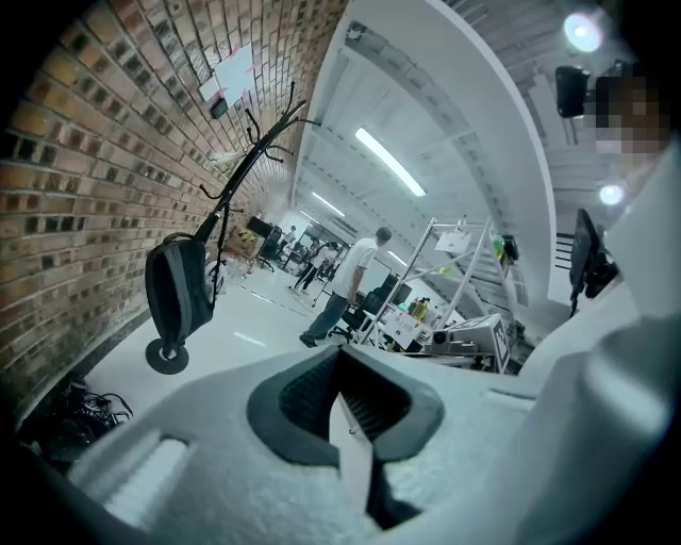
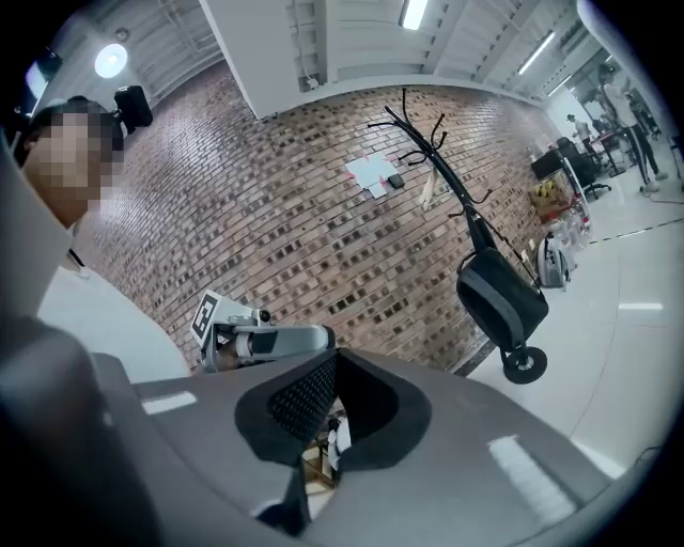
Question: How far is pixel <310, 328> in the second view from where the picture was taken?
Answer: 15 cm.

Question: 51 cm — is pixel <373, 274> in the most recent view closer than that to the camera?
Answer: No.

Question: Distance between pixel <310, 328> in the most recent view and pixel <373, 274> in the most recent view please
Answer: 79 cm.

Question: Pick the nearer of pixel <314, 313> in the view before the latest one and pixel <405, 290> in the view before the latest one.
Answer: Pixel <314, 313> in the view before the latest one.

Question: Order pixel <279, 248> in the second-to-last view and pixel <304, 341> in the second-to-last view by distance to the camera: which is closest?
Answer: Pixel <304, 341> in the second-to-last view.

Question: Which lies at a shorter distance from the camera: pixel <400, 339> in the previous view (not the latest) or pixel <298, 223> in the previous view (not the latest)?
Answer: Pixel <400, 339> in the previous view (not the latest).

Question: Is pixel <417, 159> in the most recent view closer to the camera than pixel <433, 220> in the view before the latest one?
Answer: Yes.

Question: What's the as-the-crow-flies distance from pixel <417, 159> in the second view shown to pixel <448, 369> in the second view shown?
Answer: 151 cm.

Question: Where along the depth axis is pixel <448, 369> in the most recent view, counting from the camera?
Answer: 90 cm.

